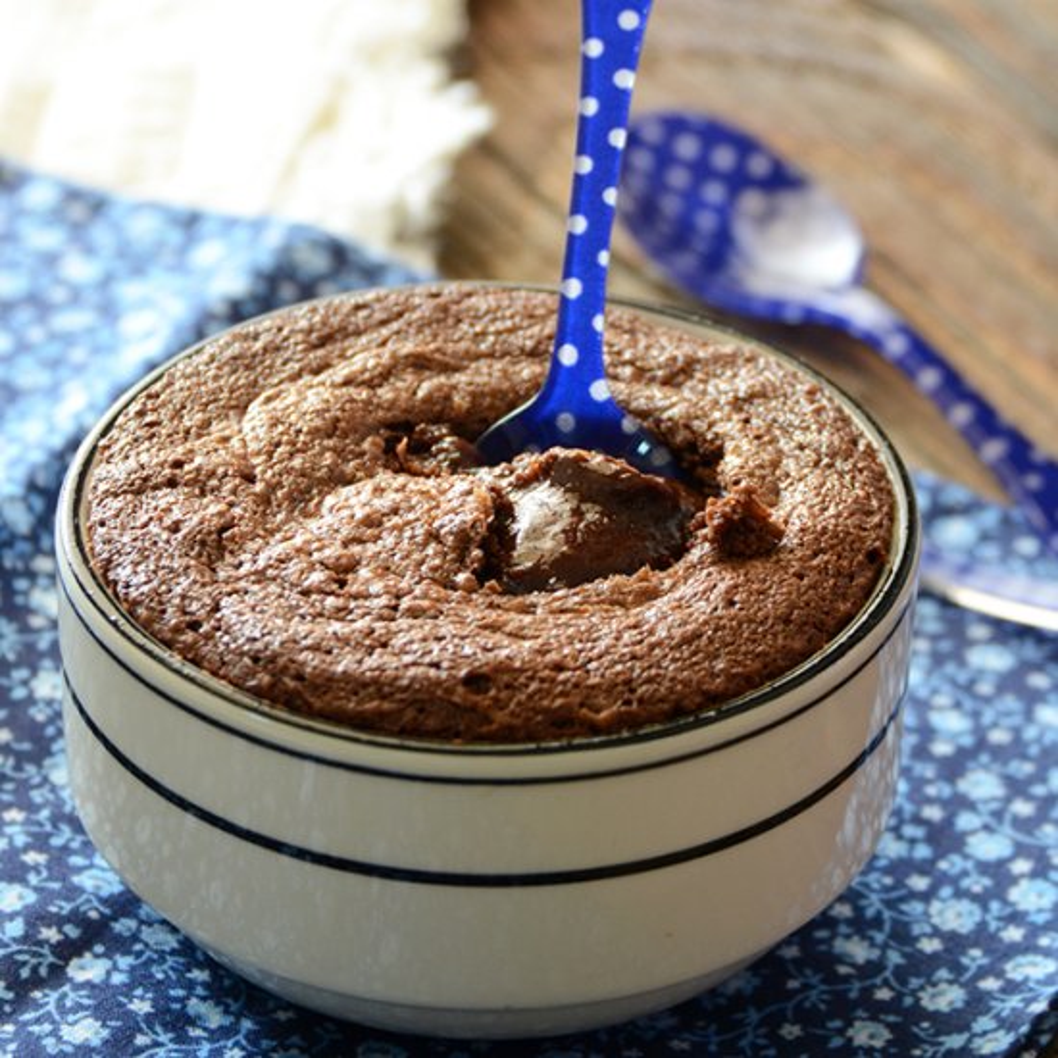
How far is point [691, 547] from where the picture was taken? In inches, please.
15.0
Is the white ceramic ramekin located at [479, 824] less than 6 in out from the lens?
nope
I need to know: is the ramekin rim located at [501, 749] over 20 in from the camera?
nope
